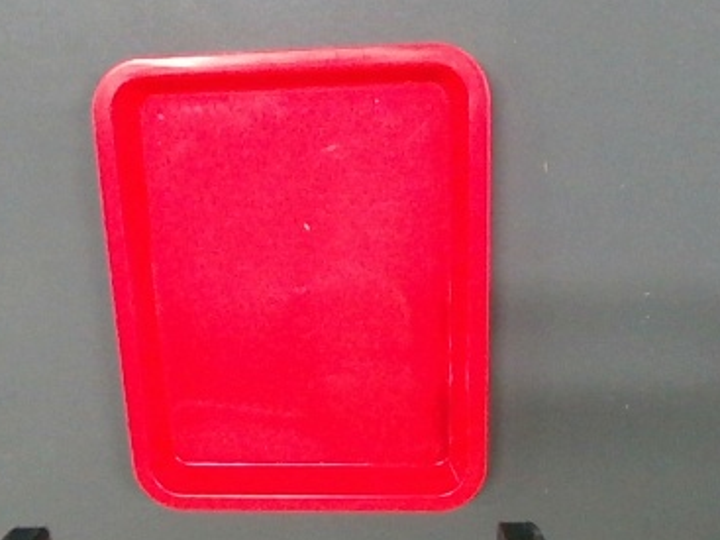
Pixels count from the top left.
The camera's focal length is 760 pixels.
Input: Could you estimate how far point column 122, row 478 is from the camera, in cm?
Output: About 59.5 cm.
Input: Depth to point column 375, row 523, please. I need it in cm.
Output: About 59.3 cm.
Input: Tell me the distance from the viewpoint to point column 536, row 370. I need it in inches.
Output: About 22.1 in.
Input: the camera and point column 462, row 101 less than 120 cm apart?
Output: Yep.
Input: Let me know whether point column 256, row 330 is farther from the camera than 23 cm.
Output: Yep.
